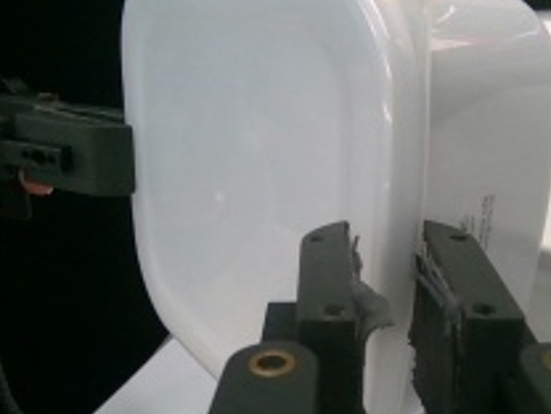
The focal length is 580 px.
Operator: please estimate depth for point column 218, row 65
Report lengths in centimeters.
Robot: 16.9 centimeters
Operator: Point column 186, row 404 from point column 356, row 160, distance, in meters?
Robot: 0.461 meters
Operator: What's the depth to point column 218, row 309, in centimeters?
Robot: 19.1 centimeters
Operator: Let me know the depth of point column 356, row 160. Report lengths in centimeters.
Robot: 10.9 centimeters
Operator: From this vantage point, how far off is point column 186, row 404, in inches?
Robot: 20.5 inches
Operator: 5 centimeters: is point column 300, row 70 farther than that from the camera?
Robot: Yes
